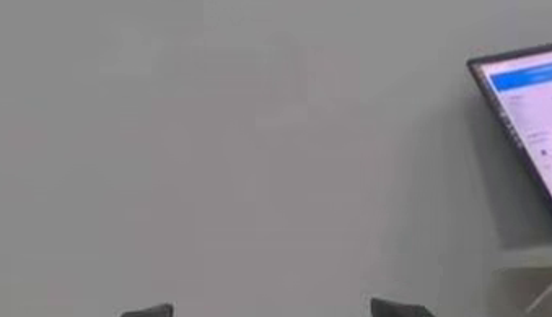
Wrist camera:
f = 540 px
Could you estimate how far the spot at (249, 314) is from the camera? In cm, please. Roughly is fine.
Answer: ~59 cm.
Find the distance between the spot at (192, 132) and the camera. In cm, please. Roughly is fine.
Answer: ~62 cm.
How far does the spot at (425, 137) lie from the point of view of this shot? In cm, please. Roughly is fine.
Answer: ~67 cm.
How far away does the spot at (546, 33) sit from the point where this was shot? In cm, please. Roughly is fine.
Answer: ~74 cm.
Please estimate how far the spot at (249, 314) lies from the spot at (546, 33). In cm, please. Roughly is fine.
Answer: ~54 cm.
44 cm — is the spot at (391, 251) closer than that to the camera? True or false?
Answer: False.
